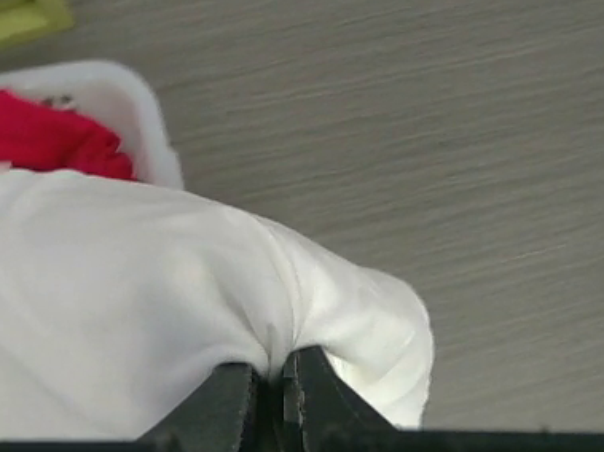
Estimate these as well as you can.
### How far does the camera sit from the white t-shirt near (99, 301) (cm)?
~15 centimeters

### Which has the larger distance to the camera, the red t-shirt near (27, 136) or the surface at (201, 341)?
the red t-shirt near (27, 136)

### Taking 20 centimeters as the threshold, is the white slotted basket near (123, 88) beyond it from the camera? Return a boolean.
true

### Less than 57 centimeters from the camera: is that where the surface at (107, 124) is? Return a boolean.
true

